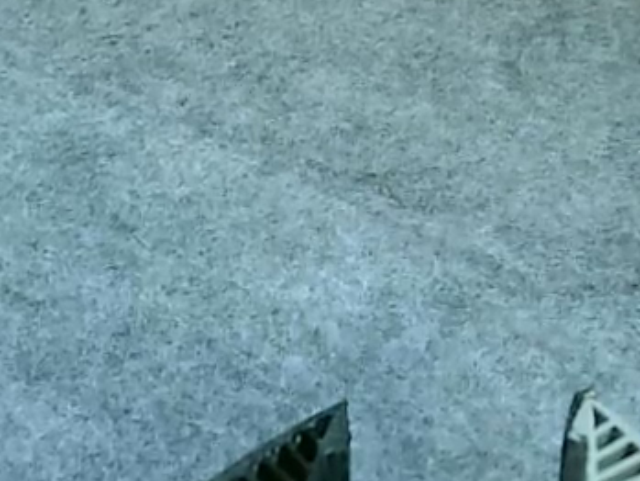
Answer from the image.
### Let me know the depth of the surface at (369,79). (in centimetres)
Roughly 24 centimetres

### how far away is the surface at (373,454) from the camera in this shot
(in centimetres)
Roughly 18 centimetres

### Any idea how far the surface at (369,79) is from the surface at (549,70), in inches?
Roughly 2 inches

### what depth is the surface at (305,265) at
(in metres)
Roughly 0.21 metres

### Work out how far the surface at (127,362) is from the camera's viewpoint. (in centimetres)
Roughly 20 centimetres

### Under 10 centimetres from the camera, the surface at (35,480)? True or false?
False

